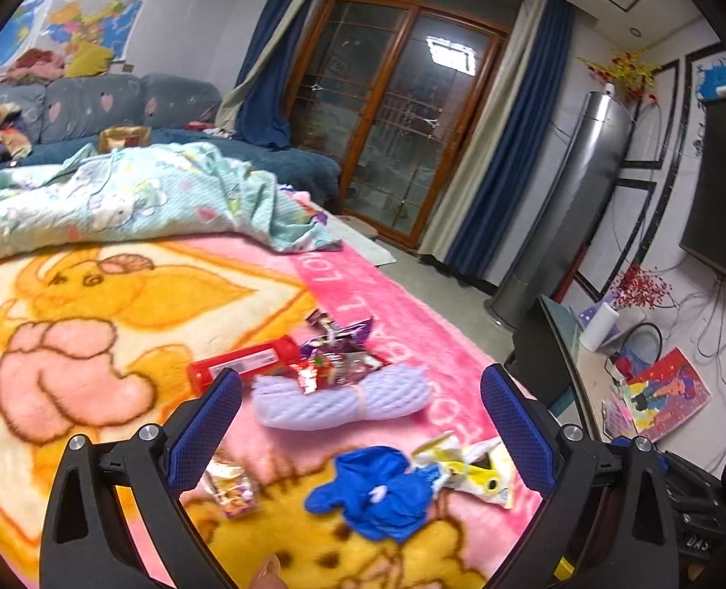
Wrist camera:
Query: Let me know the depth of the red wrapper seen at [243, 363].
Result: The estimated depth of the red wrapper seen at [243, 363] from the camera is 21cm.
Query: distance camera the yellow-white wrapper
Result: The yellow-white wrapper appears at a camera distance of 19cm.
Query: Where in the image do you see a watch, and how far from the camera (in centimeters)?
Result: I can't tell, because I don't see any watch.
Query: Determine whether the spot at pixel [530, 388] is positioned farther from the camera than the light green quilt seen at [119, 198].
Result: yes
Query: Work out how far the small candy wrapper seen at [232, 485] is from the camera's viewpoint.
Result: From the lens, the small candy wrapper seen at [232, 485] is about 14cm away.
